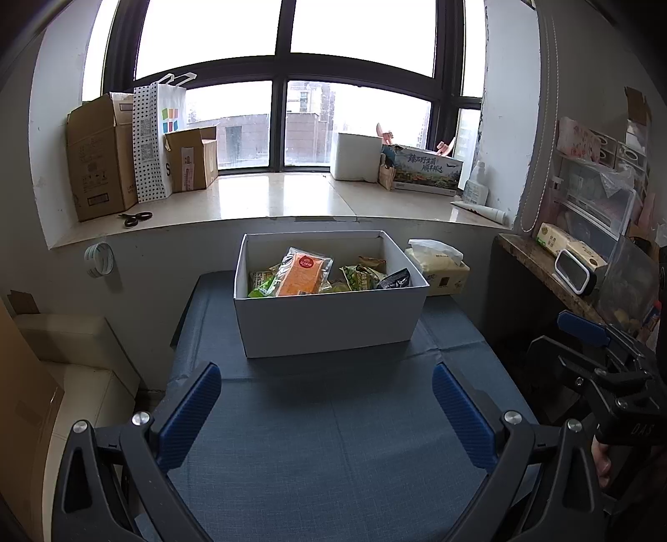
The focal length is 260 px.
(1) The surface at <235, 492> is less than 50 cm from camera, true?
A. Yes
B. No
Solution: A
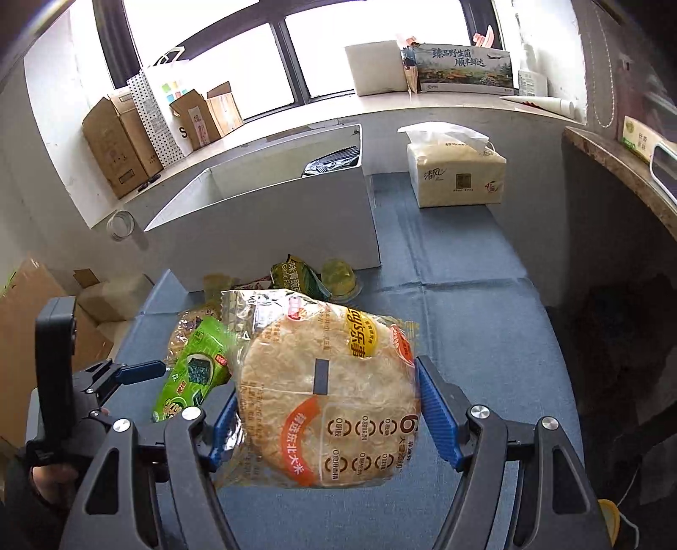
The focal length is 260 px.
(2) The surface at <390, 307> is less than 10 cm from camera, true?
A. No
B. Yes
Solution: A
